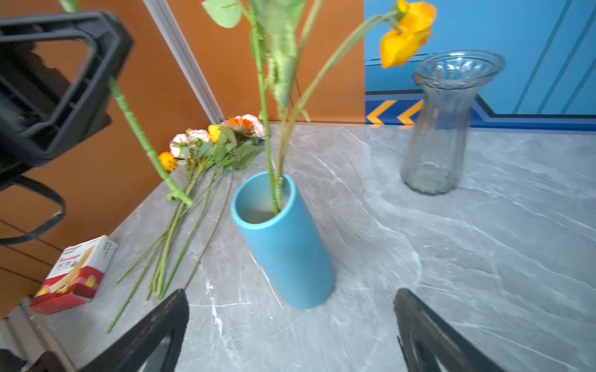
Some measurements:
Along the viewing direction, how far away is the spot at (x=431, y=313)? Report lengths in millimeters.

The spot at (x=431, y=313) sits about 75 millimeters away.

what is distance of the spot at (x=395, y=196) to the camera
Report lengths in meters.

Its depth is about 0.426 meters.

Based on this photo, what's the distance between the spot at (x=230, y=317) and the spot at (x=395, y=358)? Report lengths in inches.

roughly 10.0 inches

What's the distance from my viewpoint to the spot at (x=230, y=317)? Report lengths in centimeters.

Depth: 35.6 centimeters.

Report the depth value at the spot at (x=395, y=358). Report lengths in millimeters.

270 millimeters or so.

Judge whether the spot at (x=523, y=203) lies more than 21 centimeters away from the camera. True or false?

True.

